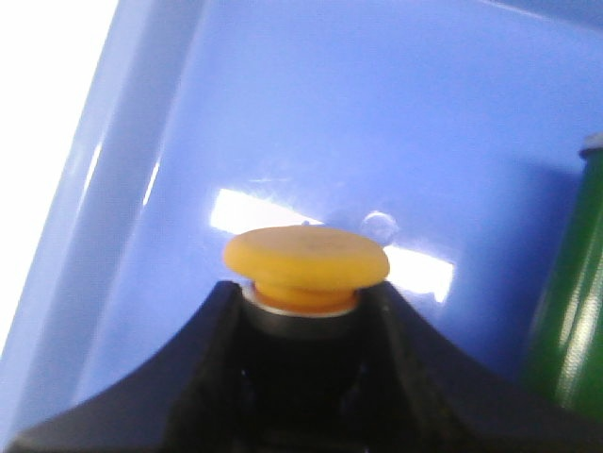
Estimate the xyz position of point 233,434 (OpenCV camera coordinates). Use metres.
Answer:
(-0.016, 0.054, 0.110)

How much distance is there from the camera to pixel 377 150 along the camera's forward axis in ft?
0.677

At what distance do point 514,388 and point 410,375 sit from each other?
17mm

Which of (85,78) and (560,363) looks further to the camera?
(85,78)

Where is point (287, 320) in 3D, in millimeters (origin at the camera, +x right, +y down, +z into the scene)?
(-3, 27, 107)

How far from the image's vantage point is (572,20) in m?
0.198

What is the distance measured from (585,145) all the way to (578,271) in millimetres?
41

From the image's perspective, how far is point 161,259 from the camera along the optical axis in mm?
210

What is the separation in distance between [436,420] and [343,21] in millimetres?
182

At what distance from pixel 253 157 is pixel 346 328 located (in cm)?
11.6

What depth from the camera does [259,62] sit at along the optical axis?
0.696 ft

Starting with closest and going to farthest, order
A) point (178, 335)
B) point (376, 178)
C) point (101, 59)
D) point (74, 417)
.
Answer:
point (74, 417) < point (178, 335) < point (101, 59) < point (376, 178)

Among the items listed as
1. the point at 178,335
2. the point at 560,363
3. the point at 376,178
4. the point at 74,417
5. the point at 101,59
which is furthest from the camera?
the point at 376,178

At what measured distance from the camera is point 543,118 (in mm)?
198

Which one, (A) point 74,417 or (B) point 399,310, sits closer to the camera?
(A) point 74,417

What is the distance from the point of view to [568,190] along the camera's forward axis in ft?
0.641

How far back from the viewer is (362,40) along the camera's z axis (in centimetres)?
20.9

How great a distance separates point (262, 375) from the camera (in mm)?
113

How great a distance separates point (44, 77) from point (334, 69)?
13.6 cm

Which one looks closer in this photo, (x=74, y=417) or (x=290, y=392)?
(x=74, y=417)

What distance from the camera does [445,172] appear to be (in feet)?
0.665

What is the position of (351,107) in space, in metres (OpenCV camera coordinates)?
(0.022, -0.044, 0.208)

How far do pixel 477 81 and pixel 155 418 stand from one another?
0.620ft
